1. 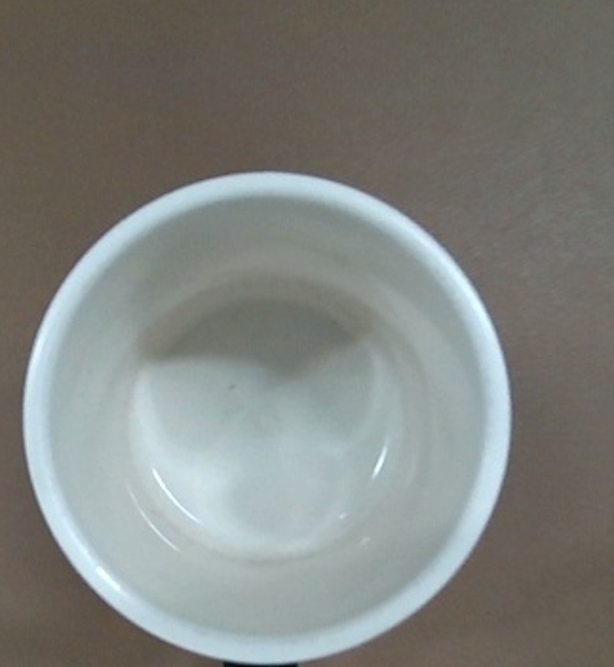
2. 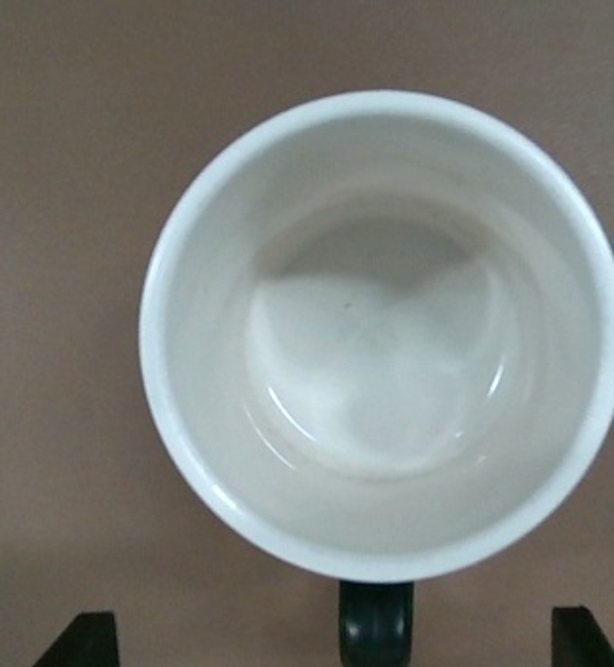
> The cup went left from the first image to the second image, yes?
No
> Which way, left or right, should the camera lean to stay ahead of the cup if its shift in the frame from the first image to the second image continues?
Right
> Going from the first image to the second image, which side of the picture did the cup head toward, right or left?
Right
